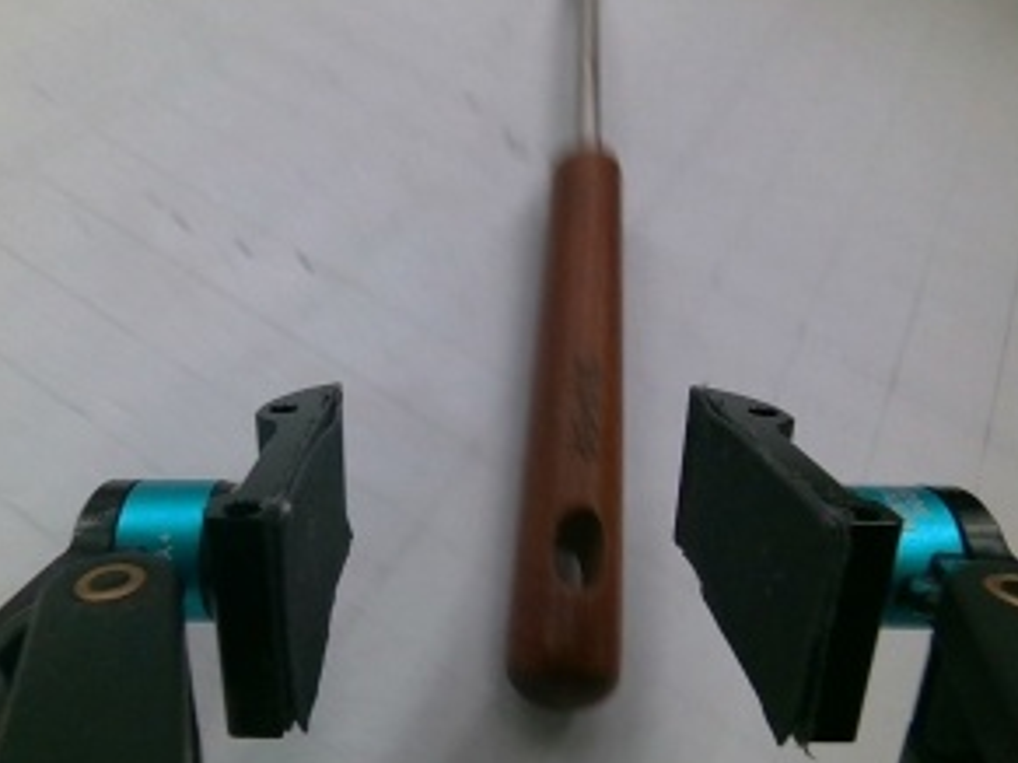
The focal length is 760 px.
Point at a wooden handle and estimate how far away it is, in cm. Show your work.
Pixel: (568, 565)
Edges: (529, 428), (620, 428)
Span in pixels = 620 − 529 = 91 px
Physical span ≈ 1.7 cm
Depth = focal length × physical span / span in pixels = 760 × 1.7 / 91 = 14.2 cm
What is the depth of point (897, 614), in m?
0.074
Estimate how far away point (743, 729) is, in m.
0.129
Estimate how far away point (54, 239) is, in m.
0.164
